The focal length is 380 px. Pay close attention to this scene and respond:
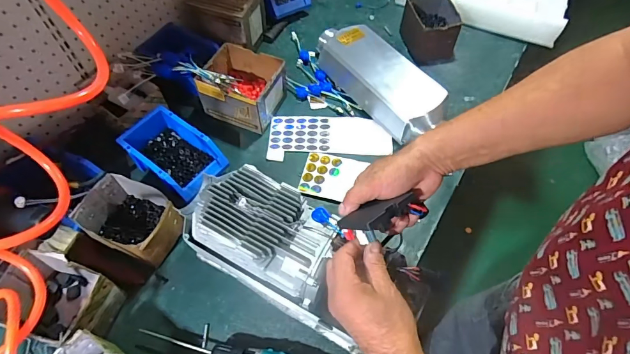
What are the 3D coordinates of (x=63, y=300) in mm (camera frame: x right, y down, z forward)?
(-417, 205, 629)

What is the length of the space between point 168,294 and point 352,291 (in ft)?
1.300

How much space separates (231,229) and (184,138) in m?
0.345

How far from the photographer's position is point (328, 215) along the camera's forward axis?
524mm

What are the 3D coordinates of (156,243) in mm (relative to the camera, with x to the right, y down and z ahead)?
(-264, 110, 631)

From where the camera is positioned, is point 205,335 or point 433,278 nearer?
point 433,278

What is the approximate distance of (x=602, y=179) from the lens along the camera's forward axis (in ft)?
0.992

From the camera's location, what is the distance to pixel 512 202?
1466mm

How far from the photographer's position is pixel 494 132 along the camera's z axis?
0.415 metres

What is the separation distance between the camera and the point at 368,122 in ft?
2.798

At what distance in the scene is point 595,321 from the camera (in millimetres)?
269

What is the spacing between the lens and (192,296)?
646mm

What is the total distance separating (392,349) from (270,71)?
2.098ft

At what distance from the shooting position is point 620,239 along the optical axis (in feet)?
0.801

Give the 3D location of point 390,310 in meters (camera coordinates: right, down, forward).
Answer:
(0.077, 0.135, 0.384)

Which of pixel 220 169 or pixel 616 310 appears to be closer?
pixel 616 310

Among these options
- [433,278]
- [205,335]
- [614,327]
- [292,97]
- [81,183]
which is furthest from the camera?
[292,97]

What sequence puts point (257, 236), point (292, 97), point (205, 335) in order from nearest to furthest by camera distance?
point (257, 236), point (205, 335), point (292, 97)

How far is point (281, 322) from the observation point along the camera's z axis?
628mm

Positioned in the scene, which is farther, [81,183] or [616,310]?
[81,183]

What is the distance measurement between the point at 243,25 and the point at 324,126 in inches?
11.69

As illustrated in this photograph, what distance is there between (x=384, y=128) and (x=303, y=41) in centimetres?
35.8

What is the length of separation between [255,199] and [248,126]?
0.324 meters
